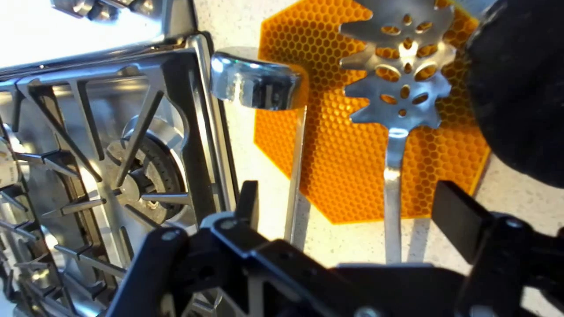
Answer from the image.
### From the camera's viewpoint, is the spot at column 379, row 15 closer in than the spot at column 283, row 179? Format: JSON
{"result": true}

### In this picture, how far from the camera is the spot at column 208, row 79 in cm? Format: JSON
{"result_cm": 28.2}

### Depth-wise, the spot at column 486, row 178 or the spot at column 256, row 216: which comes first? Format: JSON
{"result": "spot at column 256, row 216"}

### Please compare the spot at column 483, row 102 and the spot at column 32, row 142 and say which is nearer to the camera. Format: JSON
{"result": "spot at column 483, row 102"}

